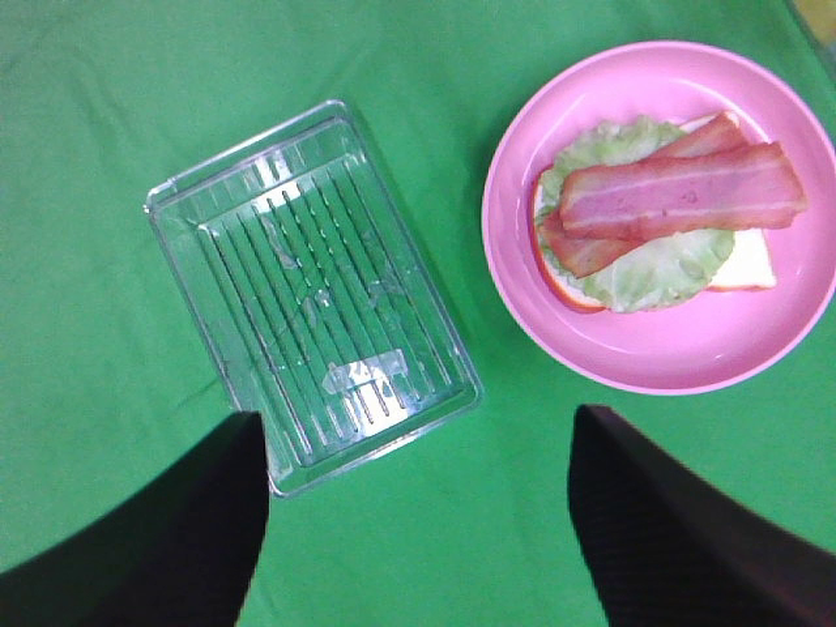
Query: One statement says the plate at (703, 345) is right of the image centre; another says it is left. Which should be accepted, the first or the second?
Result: the first
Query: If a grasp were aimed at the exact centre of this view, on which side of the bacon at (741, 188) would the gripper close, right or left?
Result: left
